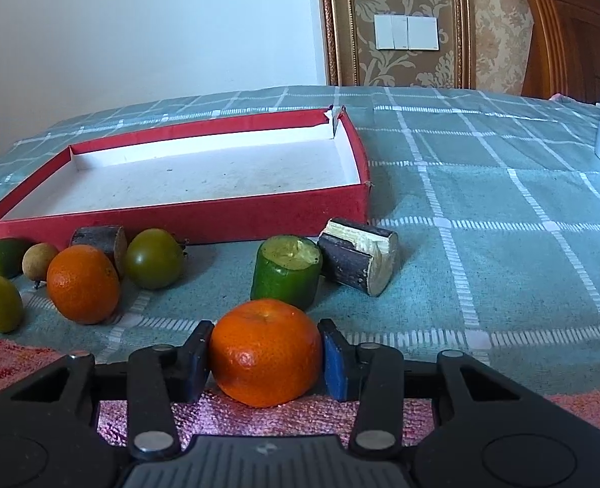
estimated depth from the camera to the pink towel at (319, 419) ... 4.9 inches
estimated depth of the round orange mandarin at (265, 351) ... 4.5 inches
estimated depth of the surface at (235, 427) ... 4.8 inches
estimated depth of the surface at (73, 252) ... 6.8 inches
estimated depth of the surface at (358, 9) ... 30.2 inches
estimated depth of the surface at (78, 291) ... 6.5 inches
